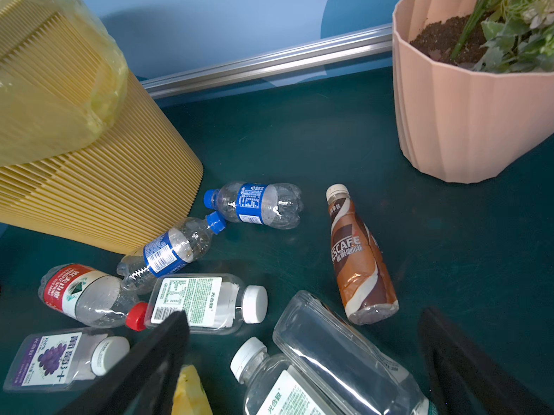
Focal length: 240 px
I'm wondering whether the brown coffee bottle is less wide than 10 centimeters.
Answer: yes
Estimate how far from the lens the brown coffee bottle is. In cm, please. No need to be exact. Reply in plain English.
Answer: Relative to the camera, the brown coffee bottle sits at a depth of 26 centimeters.
